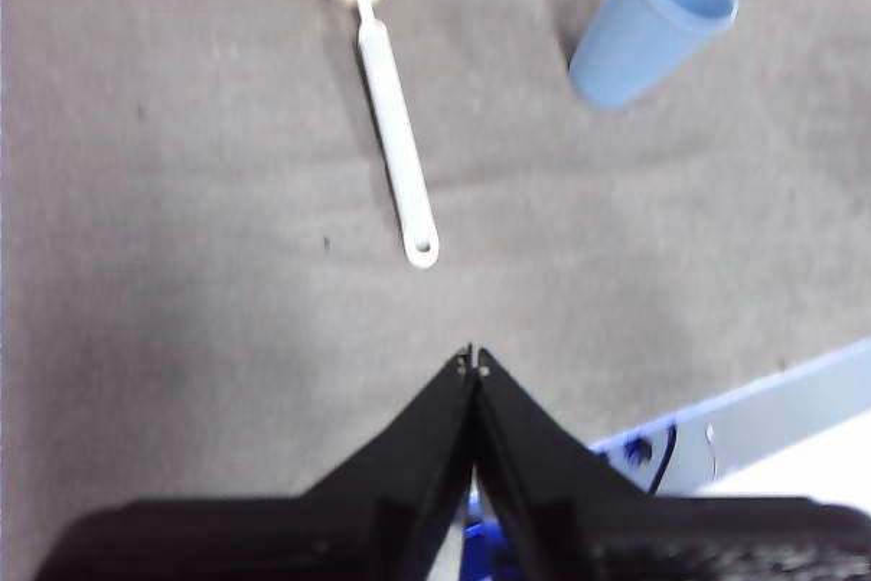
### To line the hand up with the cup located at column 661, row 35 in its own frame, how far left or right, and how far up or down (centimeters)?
Right by 12.0cm / up by 4.7cm

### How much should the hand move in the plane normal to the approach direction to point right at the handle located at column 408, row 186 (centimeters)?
Left by 3.8cm / down by 3.5cm

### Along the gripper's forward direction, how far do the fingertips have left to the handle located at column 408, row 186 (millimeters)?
260mm

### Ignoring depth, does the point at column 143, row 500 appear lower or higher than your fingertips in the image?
Lower

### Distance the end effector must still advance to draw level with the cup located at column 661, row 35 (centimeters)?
32.1cm

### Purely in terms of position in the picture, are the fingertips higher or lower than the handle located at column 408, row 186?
Lower

